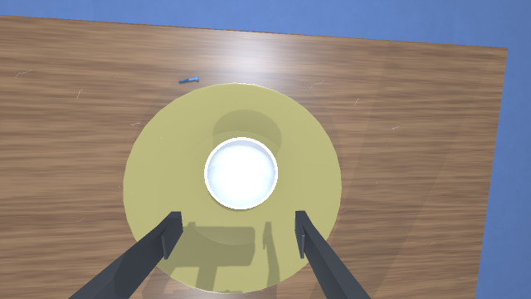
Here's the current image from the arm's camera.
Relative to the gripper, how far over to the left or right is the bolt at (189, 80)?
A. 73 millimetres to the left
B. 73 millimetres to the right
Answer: A. 73 millimetres to the left
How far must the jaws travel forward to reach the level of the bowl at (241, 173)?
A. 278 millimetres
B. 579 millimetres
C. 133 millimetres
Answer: C. 133 millimetres
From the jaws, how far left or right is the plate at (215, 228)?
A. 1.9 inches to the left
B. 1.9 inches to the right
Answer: A. 1.9 inches to the left
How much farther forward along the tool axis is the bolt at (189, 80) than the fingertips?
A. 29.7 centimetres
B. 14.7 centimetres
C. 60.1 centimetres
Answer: B. 14.7 centimetres
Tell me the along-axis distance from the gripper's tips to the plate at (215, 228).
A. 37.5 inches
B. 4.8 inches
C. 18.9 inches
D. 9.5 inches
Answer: B. 4.8 inches
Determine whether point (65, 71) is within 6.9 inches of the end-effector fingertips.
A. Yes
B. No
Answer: B. No
